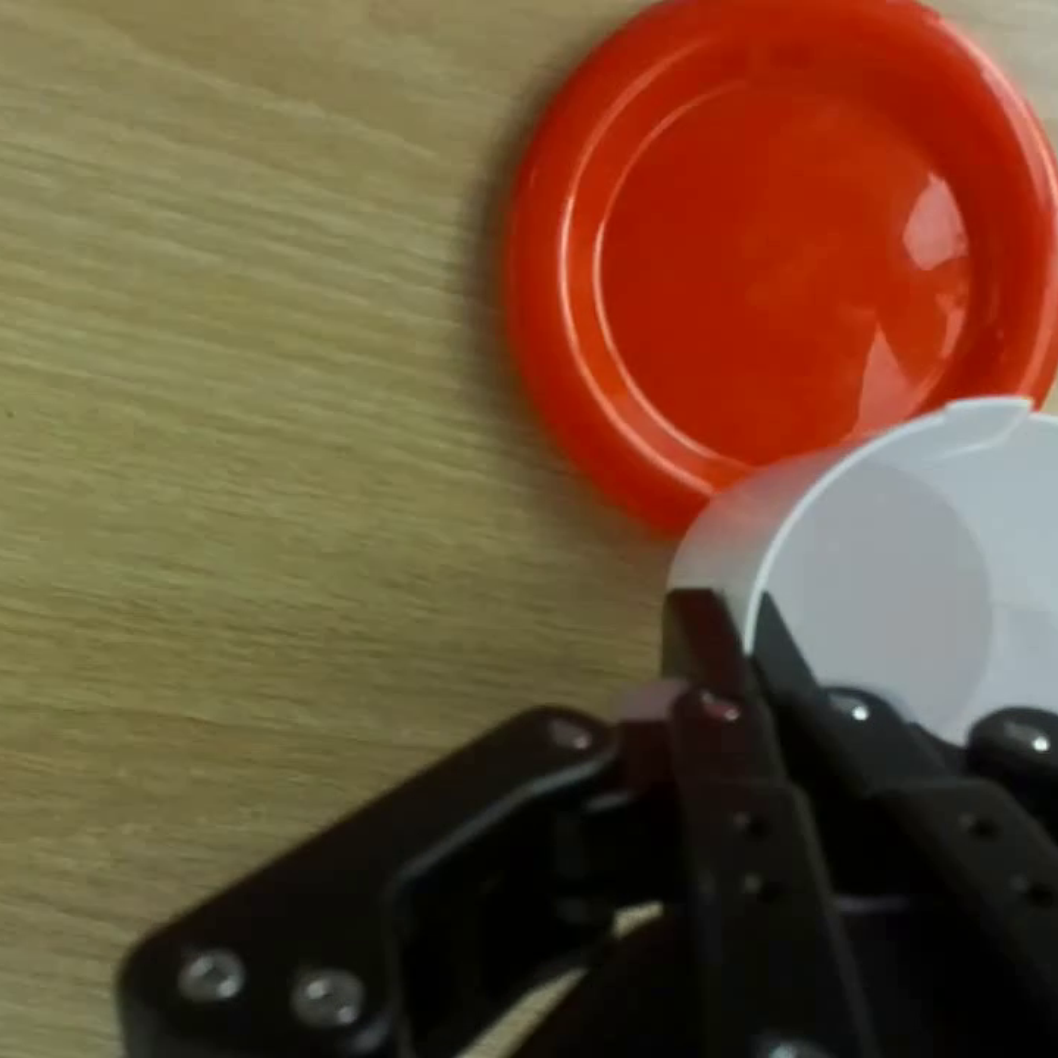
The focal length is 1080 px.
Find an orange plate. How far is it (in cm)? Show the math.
Pixel: (791, 274)
Edge pixels: (508, 326), (1043, 133)
Span in the image = sqrt((1043 - 508)^2 + (326 - 133)^2) = 569 px
Physical span ≈ 13.2 cm
Depth = focal length * physical span / span in the image = 1080 * 13.2 / 569 = 25.1 cm
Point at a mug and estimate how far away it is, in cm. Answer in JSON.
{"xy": [994, 563], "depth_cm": 20.6}
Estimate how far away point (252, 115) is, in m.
0.24
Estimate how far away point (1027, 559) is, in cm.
20.1
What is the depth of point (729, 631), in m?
0.15
